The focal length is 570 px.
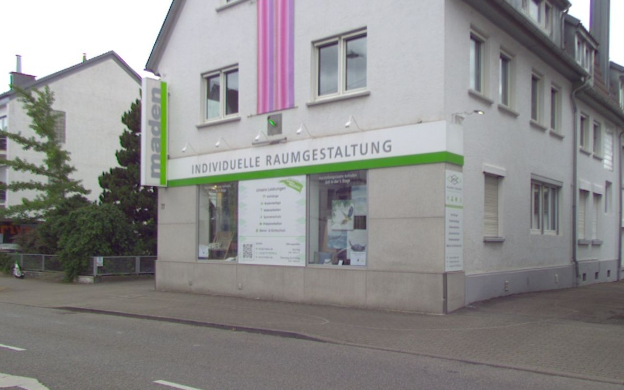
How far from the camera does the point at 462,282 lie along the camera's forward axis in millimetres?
11605

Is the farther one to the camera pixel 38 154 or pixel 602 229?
pixel 38 154

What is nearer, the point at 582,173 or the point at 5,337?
the point at 5,337

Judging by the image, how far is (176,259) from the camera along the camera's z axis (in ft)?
55.0

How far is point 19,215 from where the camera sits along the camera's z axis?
31.0 metres

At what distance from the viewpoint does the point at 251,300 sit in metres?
14.2

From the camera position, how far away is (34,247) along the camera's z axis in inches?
1003

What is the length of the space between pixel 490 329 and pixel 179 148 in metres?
10.9

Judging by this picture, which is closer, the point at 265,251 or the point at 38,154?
the point at 265,251

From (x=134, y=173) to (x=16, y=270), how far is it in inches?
265

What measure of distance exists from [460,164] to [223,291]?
719 cm

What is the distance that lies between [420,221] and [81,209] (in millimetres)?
14793

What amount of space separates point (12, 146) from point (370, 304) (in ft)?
86.0

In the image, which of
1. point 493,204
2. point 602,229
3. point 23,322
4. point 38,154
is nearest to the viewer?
point 23,322

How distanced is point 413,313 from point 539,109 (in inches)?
319

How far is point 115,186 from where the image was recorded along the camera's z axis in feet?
74.8

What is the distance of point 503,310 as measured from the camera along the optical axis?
1141 centimetres

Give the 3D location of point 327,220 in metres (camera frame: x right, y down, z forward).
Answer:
(0.42, 0.66, 14.75)

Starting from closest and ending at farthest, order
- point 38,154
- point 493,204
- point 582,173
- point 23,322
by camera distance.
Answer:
point 23,322
point 493,204
point 582,173
point 38,154

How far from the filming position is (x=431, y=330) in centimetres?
962

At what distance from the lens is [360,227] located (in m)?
14.1

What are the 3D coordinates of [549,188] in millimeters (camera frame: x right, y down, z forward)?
(7142, -168, 17085)

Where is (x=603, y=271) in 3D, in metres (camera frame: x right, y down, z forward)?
(10.74, 2.73, 20.76)
